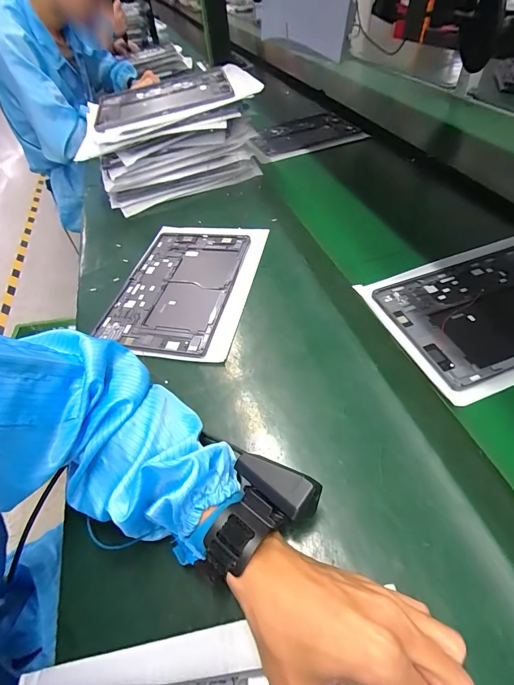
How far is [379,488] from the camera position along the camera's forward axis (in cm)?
30.2

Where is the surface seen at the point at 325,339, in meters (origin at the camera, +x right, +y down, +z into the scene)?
(0.084, -0.004, 0.413)

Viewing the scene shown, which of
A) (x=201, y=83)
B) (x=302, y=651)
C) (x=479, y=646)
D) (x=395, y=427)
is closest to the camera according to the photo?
(x=302, y=651)

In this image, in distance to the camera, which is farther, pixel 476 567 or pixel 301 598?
pixel 476 567

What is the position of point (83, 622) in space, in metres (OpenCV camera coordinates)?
(-0.138, 0.223, 0.267)

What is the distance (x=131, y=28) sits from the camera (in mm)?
1951

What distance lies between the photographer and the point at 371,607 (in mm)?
206

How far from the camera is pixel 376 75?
120.2 centimetres

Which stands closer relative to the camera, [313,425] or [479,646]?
[479,646]

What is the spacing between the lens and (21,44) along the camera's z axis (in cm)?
85.9

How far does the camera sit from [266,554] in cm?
23.6

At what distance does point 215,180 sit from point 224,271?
28.8cm

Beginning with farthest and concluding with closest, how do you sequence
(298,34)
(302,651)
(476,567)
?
(298,34), (476,567), (302,651)

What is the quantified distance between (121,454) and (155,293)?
283 millimetres

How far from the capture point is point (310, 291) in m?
0.470

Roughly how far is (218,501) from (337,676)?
0.120 metres

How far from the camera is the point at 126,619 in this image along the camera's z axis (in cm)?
26.2

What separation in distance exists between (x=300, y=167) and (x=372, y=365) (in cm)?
57.9

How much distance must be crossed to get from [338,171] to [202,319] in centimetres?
62.7

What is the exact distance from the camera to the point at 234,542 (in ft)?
0.761

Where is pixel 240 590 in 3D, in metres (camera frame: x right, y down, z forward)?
(-0.011, 0.164, 0.223)

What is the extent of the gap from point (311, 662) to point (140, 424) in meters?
0.203

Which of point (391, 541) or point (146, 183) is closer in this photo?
point (391, 541)
